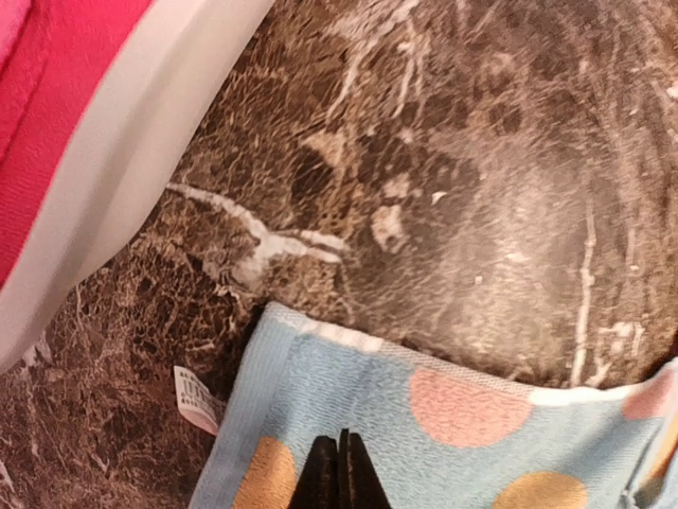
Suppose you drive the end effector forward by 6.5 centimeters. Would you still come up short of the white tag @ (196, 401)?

No

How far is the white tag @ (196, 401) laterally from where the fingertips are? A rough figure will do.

Left by 2 inches

